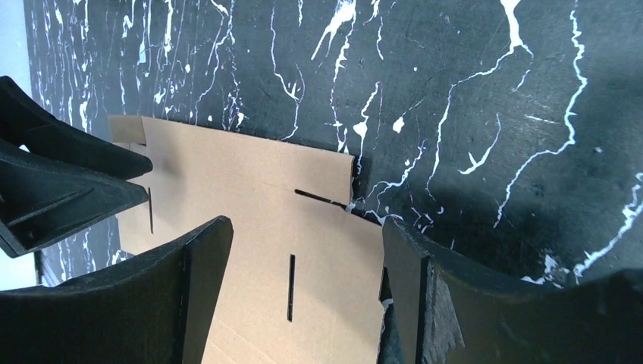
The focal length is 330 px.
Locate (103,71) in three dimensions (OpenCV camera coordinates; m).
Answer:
(-0.246, -0.128, 0.366)

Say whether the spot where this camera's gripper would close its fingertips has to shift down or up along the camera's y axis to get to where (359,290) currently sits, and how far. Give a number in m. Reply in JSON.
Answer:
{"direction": "down", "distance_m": 0.040}

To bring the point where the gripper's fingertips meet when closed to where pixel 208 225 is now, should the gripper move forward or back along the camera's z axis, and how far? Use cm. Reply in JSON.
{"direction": "back", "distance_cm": 2.1}

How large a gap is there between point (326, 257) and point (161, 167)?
19.7cm

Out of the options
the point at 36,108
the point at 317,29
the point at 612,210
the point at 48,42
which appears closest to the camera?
the point at 612,210

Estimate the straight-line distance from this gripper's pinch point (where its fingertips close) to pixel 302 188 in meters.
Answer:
0.052

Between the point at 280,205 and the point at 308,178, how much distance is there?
0.031 meters

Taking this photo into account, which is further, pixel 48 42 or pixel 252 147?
pixel 48 42

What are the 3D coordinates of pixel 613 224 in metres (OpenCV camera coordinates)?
(0.100, 0.014, 0.112)

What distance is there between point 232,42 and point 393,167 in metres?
0.145

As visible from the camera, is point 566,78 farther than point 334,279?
No

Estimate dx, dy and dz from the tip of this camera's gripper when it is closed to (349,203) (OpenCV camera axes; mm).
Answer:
(23, -8, 29)

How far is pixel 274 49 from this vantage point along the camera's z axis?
19.9cm

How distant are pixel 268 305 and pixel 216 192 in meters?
0.094

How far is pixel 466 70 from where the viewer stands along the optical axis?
5.30 inches

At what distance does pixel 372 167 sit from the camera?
0.551 feet

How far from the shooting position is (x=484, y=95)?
132 millimetres

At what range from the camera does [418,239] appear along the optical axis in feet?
0.362

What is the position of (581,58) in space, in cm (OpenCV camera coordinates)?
(8.9, -4.3, 11.2)

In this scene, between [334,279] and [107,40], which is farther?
[107,40]

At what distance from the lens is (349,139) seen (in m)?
0.174

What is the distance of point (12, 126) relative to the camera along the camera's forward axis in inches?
9.55

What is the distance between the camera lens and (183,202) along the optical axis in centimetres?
29.1

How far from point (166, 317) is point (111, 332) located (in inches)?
0.92

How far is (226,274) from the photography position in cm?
26.2

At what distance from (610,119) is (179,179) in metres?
0.286

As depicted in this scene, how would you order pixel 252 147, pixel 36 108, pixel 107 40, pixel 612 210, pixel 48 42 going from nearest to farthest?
pixel 612 210 → pixel 252 147 → pixel 36 108 → pixel 107 40 → pixel 48 42
